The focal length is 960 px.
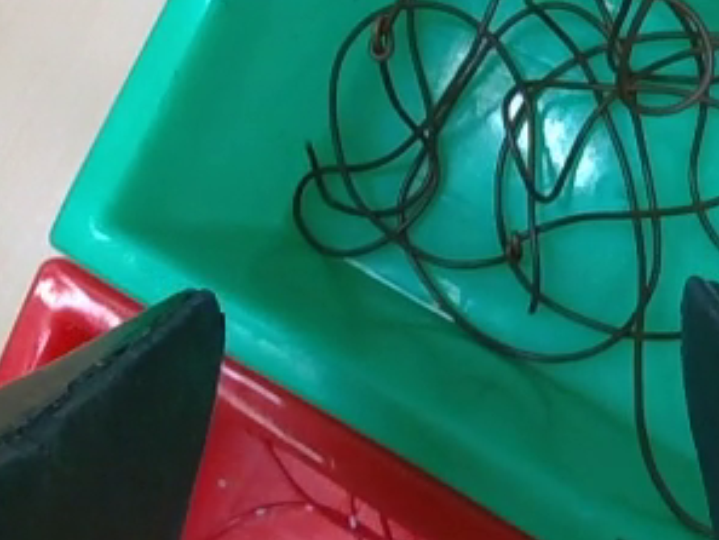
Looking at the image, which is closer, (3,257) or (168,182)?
(168,182)

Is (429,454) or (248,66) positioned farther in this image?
(248,66)

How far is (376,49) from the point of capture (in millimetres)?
237

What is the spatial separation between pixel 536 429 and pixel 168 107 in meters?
0.095

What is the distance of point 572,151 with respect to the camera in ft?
0.755

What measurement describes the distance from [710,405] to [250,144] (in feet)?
0.408

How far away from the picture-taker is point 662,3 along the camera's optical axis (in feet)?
0.714

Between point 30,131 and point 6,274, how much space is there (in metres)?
0.042

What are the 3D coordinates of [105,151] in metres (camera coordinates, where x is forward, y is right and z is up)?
(0.188, -0.048, 0.023)

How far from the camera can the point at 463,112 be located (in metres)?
0.241

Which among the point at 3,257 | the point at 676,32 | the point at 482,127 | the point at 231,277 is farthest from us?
the point at 3,257

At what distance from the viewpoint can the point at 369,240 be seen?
0.250 metres

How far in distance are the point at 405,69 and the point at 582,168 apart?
0.052 metres

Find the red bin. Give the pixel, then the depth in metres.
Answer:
(66, 323), 0.195 metres

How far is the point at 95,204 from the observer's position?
0.617ft

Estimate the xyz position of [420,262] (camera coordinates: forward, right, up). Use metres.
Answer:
(0.247, 0.016, 0.002)

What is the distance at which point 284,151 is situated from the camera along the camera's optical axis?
23.6 centimetres

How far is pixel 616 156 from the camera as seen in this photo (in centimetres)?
22.9
